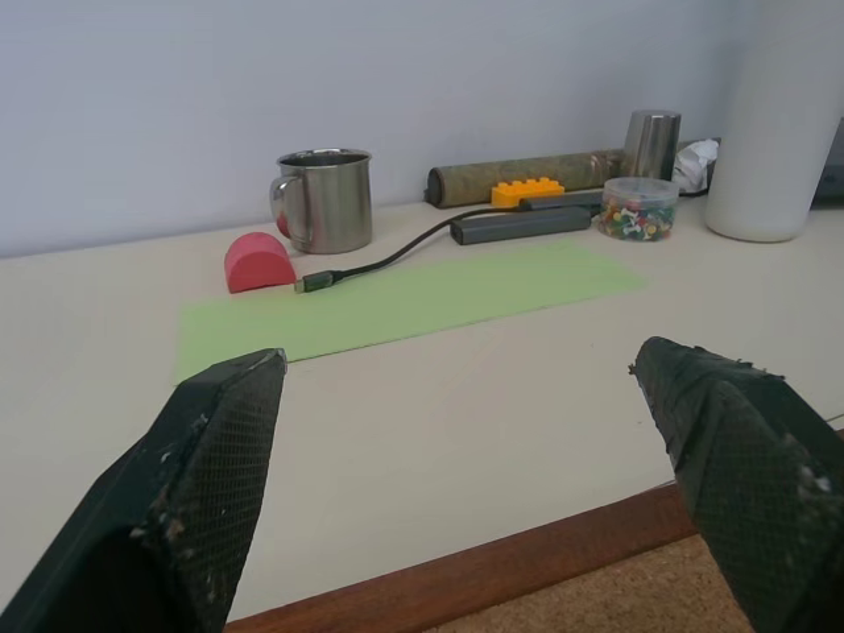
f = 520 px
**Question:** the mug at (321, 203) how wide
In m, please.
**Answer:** 0.084

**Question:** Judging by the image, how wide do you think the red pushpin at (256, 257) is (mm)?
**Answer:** 47

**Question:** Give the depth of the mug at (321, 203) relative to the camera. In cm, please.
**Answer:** 42.8

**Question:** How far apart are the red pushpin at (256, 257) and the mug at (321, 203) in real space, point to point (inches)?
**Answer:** 3.0

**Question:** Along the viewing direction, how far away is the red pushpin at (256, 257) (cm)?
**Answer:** 38.5

